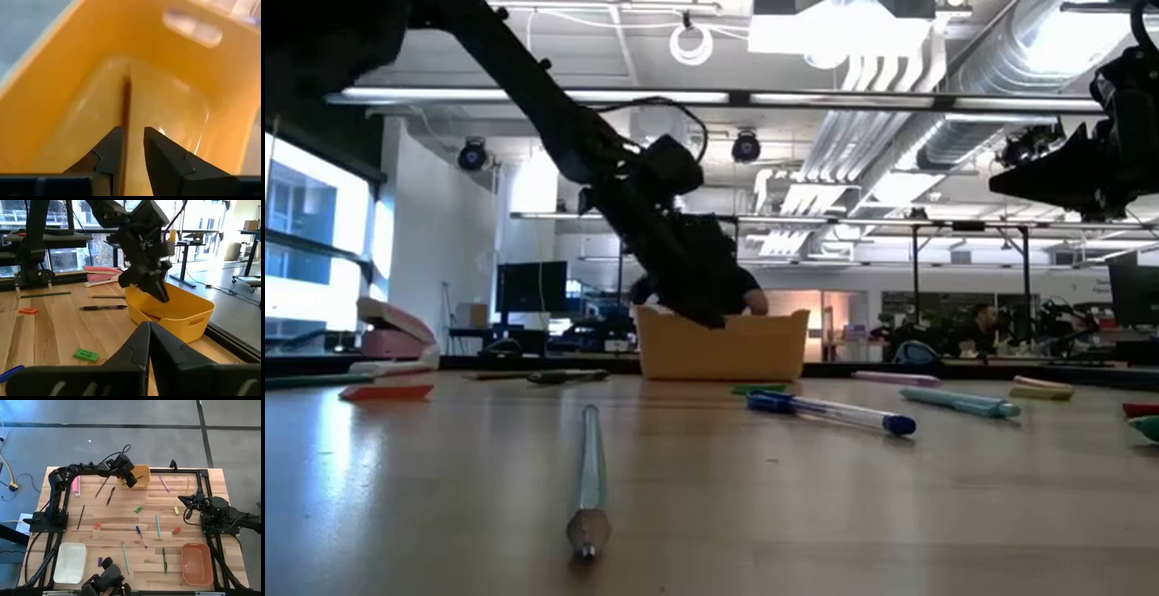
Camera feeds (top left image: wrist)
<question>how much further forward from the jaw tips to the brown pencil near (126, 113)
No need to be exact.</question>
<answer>Close to 6 centimetres.</answer>
